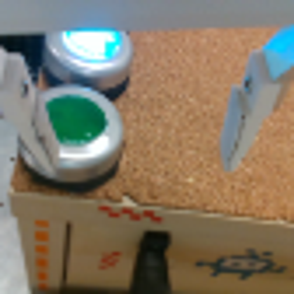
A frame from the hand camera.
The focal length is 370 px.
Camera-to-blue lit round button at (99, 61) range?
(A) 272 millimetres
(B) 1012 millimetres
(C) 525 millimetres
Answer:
(A)
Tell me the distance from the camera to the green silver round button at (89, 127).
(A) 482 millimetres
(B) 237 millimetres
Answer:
(B)
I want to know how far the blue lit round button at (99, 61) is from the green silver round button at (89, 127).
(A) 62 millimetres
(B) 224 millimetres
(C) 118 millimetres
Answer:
(A)
